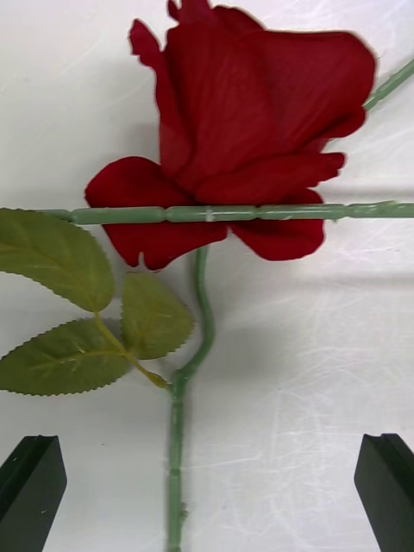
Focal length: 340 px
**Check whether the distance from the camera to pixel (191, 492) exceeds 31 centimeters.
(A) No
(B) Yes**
(A) No

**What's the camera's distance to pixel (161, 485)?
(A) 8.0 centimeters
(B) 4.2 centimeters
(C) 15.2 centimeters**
(C) 15.2 centimeters

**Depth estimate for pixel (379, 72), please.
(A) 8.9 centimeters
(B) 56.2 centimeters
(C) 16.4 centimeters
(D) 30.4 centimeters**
(C) 16.4 centimeters

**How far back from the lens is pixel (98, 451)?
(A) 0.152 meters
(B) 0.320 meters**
(A) 0.152 meters

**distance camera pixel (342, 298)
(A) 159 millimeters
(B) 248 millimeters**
(A) 159 millimeters

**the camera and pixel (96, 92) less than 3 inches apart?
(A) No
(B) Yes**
(A) No

